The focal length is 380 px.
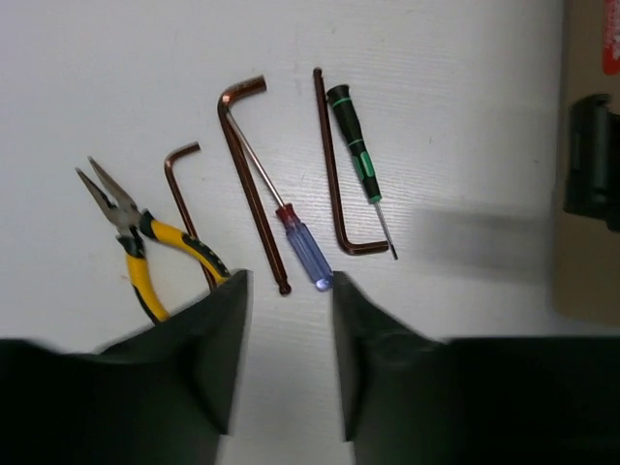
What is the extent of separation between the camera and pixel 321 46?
327mm

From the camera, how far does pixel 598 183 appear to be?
0.526 ft

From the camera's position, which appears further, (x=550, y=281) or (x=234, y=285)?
(x=550, y=281)

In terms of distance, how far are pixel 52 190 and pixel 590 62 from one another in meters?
0.434

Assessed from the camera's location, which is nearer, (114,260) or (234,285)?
(234,285)

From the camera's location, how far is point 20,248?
31.0 centimetres

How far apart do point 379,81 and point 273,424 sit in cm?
29.3

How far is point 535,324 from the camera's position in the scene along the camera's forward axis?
0.302m

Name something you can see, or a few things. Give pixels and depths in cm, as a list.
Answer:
- long hex key [247, 174]: 30.9 cm
- red-blue screwdriver [300, 242]: 30.1 cm
- yellow-handled pliers [129, 231]: 30.1 cm
- short hex key [178, 194]: 31.1 cm
- green-black screwdriver [354, 145]: 30.7 cm

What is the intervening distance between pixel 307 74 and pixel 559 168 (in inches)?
8.83

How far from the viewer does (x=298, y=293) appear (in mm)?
305

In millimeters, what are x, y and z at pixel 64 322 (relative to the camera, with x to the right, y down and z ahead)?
(-192, 69, 304)

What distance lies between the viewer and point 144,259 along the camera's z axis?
303 millimetres

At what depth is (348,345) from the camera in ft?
0.289

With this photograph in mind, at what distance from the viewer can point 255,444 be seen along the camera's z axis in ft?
0.962

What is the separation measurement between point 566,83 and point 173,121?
0.330 m

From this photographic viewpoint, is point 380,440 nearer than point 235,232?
Yes

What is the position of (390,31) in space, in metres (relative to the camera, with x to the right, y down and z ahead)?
(0.077, -0.178, 0.328)
